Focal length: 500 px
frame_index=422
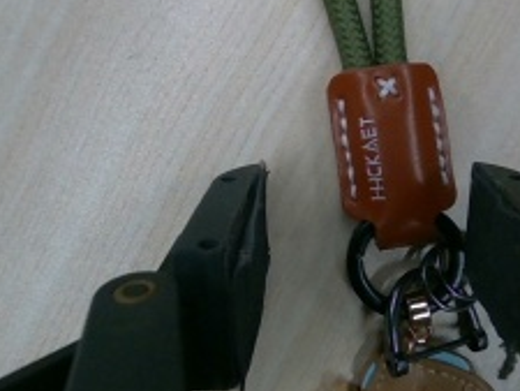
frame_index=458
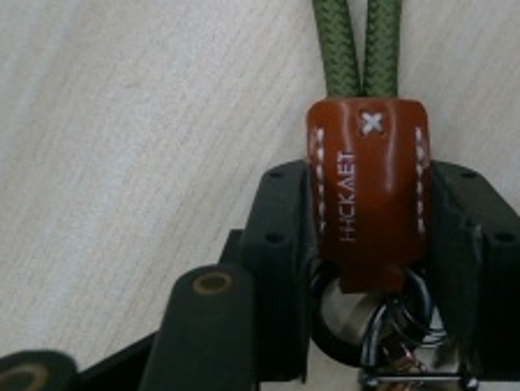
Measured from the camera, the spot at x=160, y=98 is 4.3 inches away.
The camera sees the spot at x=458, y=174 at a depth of 3.3 inches.
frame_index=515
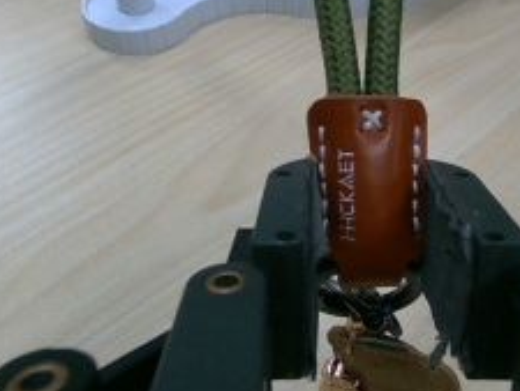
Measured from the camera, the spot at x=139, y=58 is 10.9 inches away.
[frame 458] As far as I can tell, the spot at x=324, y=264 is 3.7 inches from the camera.
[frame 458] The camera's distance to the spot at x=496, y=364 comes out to 2.9 inches.
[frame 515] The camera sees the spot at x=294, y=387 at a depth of 6.7 inches.
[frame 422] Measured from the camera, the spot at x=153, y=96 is 4.6 inches away.
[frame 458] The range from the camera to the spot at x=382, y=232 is 3.5 inches.
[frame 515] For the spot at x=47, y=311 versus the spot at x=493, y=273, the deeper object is the spot at x=47, y=311.
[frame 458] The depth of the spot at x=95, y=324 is 4.7 inches.
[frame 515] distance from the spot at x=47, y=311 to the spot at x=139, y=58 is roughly 5.7 inches
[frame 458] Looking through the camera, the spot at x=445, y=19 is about 3.9 inches away.
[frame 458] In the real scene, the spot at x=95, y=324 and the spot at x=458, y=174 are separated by 3.4 inches, point to point.
